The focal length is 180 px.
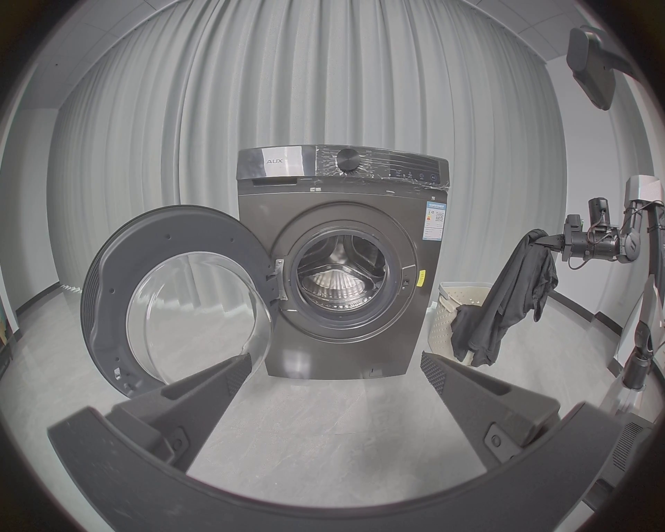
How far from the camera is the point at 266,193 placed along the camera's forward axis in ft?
1.449

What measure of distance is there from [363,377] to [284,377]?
335mm

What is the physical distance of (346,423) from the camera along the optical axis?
512 millimetres

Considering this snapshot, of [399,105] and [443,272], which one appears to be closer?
[399,105]

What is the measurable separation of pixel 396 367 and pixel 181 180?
148.1cm

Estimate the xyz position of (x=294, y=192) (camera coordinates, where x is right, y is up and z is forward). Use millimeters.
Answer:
(-99, 191, 442)

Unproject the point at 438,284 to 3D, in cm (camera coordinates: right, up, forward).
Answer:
(77.5, -13.3, 119.2)

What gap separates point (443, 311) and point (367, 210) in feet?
2.015

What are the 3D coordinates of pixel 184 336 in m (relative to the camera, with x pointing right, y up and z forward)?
(-0.866, -0.416, 0.828)

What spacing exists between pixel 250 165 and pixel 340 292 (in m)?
0.606

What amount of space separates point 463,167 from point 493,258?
749mm

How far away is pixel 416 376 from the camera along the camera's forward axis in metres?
0.691

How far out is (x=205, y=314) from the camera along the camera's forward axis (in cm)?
104.9

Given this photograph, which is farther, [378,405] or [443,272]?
[443,272]

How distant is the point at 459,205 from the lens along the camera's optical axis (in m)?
1.004

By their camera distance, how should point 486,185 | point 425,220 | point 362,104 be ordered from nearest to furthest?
point 425,220, point 362,104, point 486,185

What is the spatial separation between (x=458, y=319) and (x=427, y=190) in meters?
0.506

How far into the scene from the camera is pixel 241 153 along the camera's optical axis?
0.405 m

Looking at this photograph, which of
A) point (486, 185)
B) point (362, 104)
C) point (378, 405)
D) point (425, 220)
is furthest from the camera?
point (486, 185)

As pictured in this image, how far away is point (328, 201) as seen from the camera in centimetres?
45.2

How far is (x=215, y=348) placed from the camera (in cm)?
79.1

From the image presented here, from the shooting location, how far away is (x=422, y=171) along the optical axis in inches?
16.66

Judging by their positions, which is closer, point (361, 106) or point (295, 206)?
point (295, 206)
